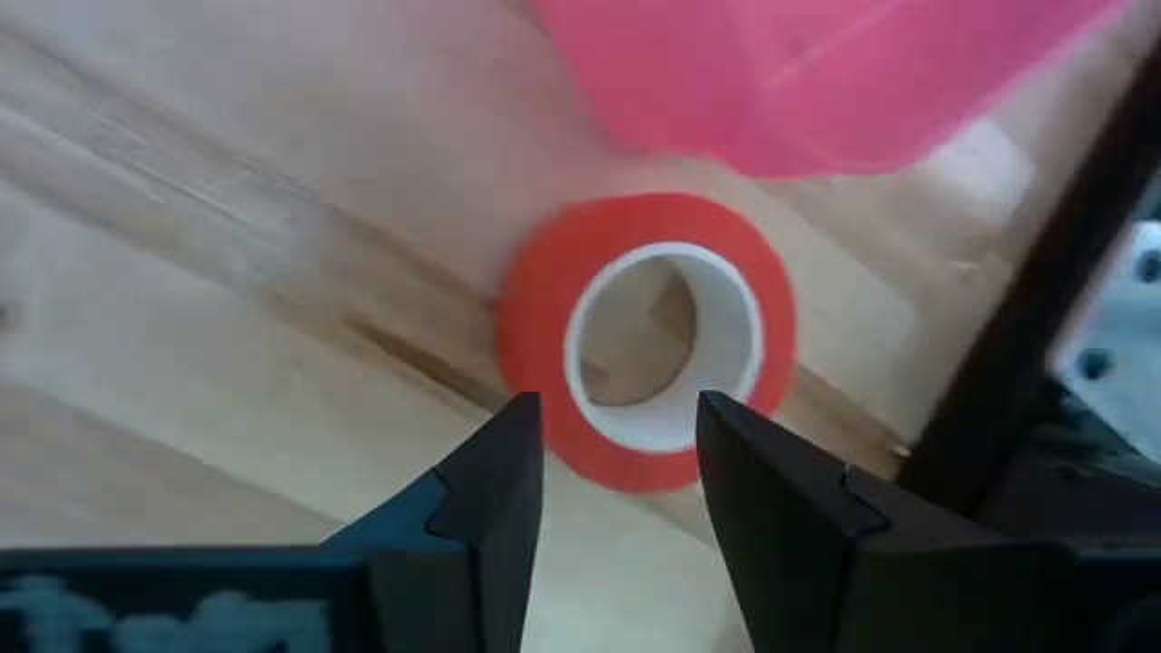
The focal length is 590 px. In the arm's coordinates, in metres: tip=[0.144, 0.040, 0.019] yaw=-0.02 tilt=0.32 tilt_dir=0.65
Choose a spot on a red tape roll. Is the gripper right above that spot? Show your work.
Red tape roll: at (646, 345)
Where the gripper would land: (586, 379)
Error right in the picture: about 0.015 m
Error up in the picture: about 0.007 m
Picture right, in the arm's axes = (cos(yaw), sin(yaw)) = (cos(-0.02), sin(-0.02)) = (1.000, -0.020)
Picture up, in the arm's axes = (-sin(yaw), cos(yaw)) = (0.020, 1.000)
Move = error right * picture right + error up * picture up = 0.015 * (1.000, -0.020) + 0.007 * (0.020, 1.000) = (0.015, 0.007) m
Target = tip + move = (0.144, 0.040) + (0.015, 0.007) = (0.159, 0.047) m
Distance to move = sqrt(0.015^2 + 0.007^2) = 0.017 m
Lined up (within 0.02 m)? 0.017 < 0.02, so yes
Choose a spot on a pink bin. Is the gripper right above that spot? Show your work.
Pink bin: at (819, 73)
Where the gripper would land: (586, 379)
Error right in the picture: about 0.059 m
Error up in the picture: about 0.073 m
Picture right, in the arm's axes = (cos(yaw), sin(yaw)) = (cos(-0.02), sin(-0.02)) = (1.000, -0.020)
Picture up, in the arm's axes = (-sin(yaw), cos(yaw)) = (0.020, 1.000)
Move = error right * picture right + error up * picture up = 0.059 * (1.000, -0.020) + 0.073 * (0.020, 1.000) = (0.060, 0.072) m
Target = tip + move = (0.144, 0.040) + (0.060, 0.072) = (0.204, 0.112) m
Distance to move = sqrt(0.060^2 + 0.072^2) = 0.094 m
Lined up (within 0.02 m)? 0.094 >= 0.02, so no
